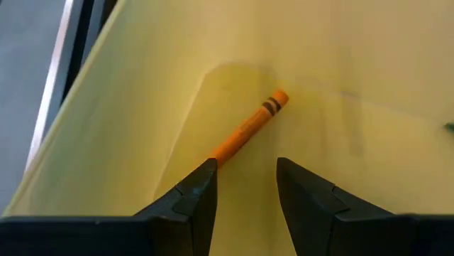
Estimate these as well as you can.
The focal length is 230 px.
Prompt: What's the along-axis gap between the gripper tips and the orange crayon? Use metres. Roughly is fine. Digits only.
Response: 0.01

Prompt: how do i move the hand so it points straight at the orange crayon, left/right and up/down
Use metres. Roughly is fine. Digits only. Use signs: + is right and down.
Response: 0.00, -0.02

